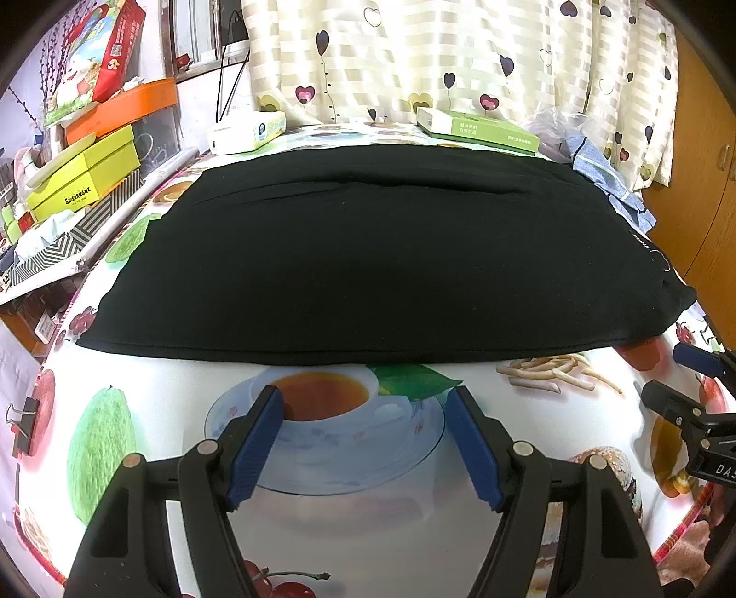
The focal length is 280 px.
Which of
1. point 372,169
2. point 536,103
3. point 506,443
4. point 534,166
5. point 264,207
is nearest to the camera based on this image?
point 506,443

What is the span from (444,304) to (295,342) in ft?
0.273

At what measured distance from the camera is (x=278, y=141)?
0.426 m

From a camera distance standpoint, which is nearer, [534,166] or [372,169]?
[372,169]

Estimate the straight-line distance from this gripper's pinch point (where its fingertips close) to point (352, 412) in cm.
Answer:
1.4

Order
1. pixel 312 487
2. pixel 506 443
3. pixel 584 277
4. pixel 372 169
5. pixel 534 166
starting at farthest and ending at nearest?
pixel 534 166 → pixel 372 169 → pixel 584 277 → pixel 312 487 → pixel 506 443

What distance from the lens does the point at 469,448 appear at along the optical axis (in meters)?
0.085

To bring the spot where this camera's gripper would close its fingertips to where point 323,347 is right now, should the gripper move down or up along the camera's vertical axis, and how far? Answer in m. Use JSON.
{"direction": "up", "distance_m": 0.020}

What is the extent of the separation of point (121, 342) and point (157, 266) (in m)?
0.076

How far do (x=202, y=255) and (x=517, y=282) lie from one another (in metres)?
0.226

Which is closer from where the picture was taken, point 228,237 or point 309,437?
point 309,437

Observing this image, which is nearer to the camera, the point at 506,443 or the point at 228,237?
the point at 506,443

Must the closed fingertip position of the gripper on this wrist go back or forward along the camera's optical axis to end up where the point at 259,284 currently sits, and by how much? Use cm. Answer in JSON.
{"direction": "forward", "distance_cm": 3.4}

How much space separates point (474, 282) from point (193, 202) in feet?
0.951

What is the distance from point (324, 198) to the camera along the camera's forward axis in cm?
23.4

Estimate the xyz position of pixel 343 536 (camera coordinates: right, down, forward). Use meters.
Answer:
(-0.007, 0.083, 0.083)

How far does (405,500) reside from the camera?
9.3 centimetres

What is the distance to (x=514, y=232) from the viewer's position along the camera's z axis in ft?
0.667

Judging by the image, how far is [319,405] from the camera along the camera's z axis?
12.1 centimetres

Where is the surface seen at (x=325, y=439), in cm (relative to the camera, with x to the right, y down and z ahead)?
(-1.6, 5.2, 11.0)

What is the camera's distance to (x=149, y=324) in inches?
5.69

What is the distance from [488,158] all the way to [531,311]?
0.301 m

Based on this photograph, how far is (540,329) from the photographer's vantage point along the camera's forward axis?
141 millimetres

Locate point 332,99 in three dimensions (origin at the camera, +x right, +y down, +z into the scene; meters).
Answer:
(-0.065, -0.473, 0.479)

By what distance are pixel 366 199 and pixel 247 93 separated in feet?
1.862

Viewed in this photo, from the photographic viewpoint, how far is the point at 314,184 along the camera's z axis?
0.250 meters

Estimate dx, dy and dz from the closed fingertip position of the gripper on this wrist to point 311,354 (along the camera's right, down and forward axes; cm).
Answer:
(-2.4, -1.6, 0.4)
